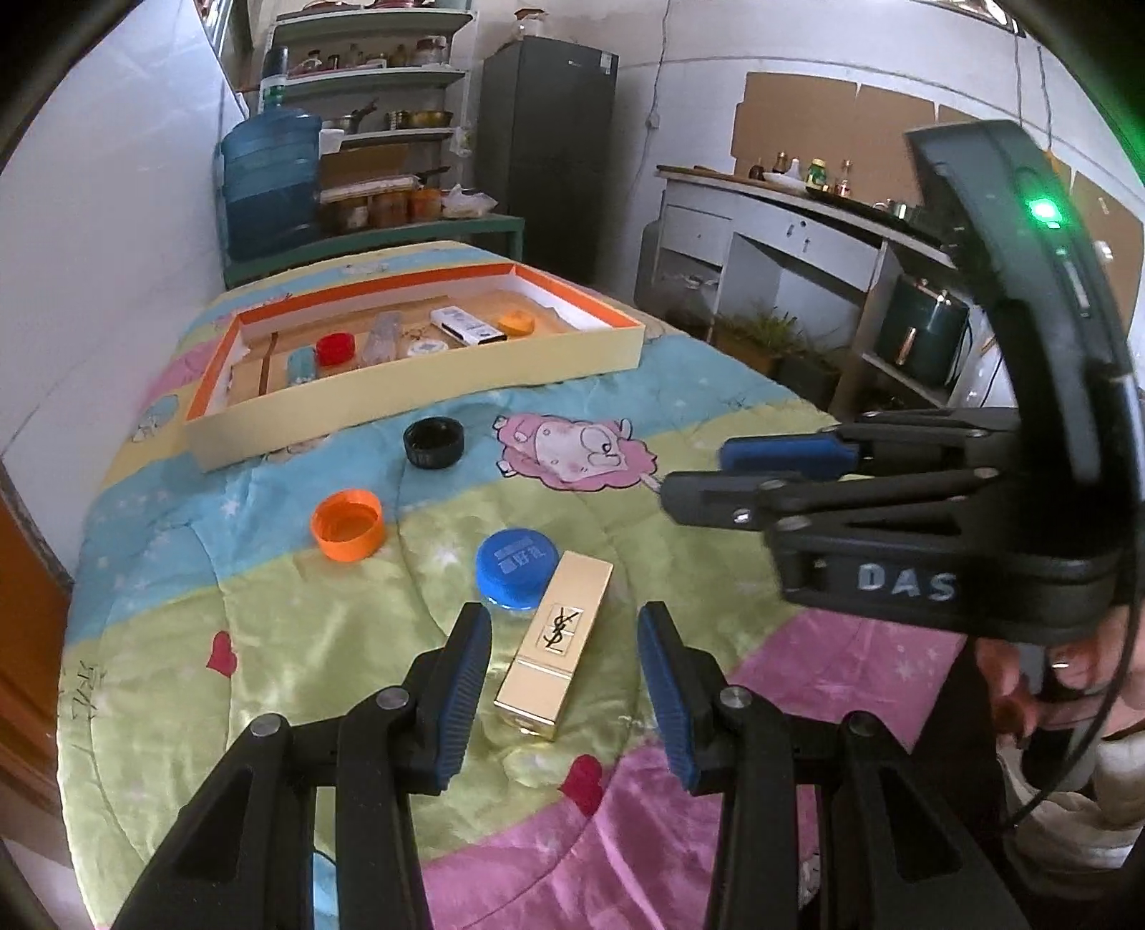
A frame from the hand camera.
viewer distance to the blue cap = 14.9cm
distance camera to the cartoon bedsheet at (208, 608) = 12.7cm
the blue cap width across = 2.7cm
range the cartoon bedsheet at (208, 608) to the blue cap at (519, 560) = 12.9cm
